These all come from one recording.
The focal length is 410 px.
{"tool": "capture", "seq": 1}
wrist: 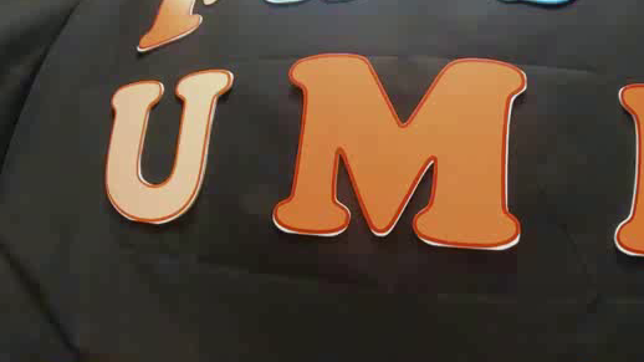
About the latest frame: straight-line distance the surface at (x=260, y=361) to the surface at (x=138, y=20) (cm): 80.1
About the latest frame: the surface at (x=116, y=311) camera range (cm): 57.5
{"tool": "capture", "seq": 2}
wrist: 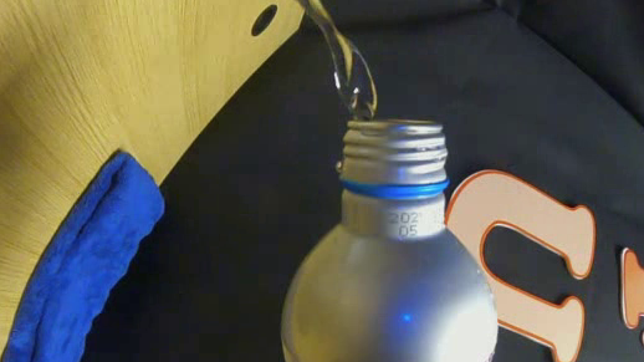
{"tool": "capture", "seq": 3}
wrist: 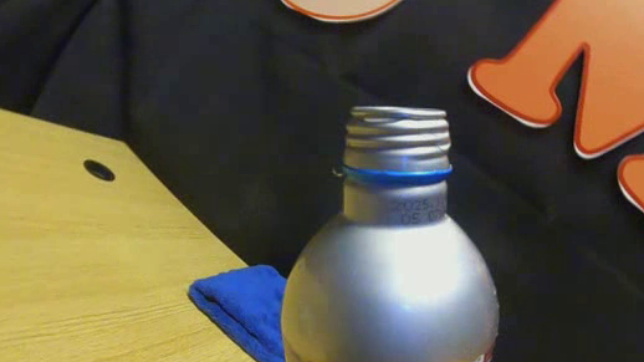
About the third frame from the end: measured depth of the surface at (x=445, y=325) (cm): 43.1
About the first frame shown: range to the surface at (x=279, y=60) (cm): 58.6
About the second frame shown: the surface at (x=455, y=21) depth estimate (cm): 59.6
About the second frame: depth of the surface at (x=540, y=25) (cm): 62.0
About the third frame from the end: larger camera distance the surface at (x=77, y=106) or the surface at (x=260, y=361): surface at (x=77, y=106)
